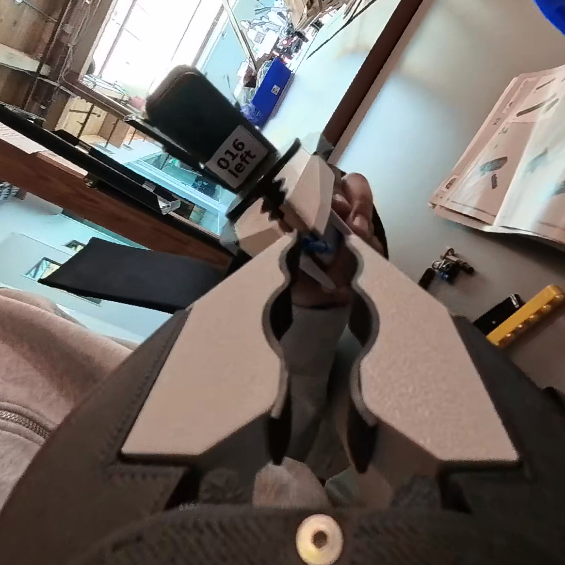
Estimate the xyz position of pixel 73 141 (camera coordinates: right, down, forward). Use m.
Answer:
(-0.424, -0.294, 0.849)

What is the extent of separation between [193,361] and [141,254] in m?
1.413

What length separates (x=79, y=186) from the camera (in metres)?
1.787

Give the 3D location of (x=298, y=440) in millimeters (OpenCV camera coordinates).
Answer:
(16, 132, 334)

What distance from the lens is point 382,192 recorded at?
1.447ft

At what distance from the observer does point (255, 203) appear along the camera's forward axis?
0.241 meters

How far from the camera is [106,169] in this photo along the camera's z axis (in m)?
0.725

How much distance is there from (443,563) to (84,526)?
49 millimetres

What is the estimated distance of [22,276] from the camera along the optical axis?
447.2cm

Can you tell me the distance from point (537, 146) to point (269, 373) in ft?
0.809

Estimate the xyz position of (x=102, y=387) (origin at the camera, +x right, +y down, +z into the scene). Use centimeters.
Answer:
(-3.4, 2.0, 8.0)

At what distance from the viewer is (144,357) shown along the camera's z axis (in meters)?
0.086

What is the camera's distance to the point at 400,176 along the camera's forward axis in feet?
1.372

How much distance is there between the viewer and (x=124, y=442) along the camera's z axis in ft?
0.228

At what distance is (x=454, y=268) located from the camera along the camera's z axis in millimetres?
267
